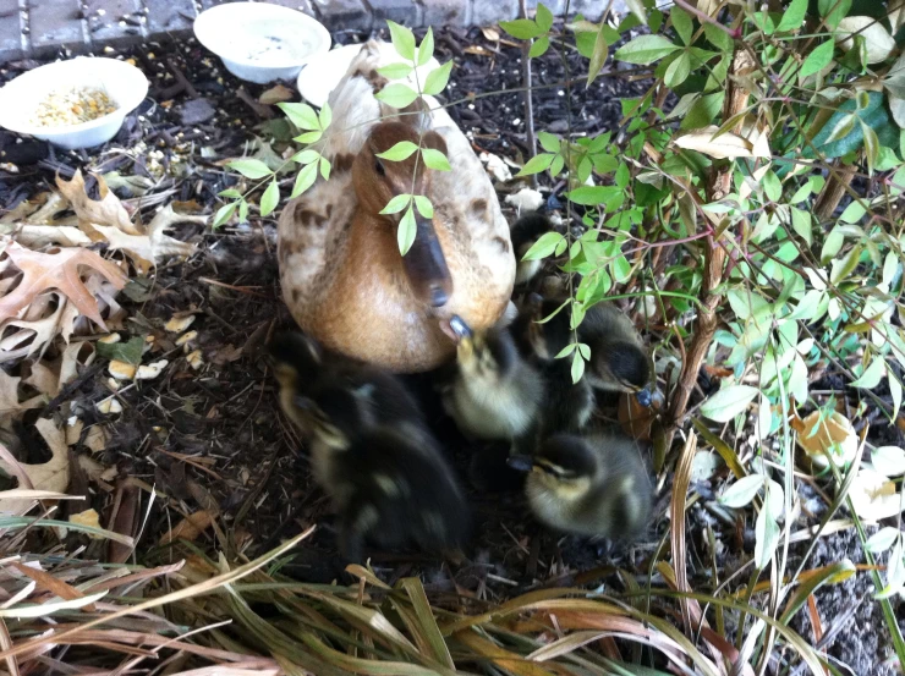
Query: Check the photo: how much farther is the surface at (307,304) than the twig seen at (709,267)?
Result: Approximately 19.3 centimetres.
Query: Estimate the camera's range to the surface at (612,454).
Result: Approximately 87.9 centimetres.
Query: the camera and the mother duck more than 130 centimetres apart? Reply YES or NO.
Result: NO.
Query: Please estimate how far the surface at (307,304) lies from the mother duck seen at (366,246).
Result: Approximately 8.2 centimetres.
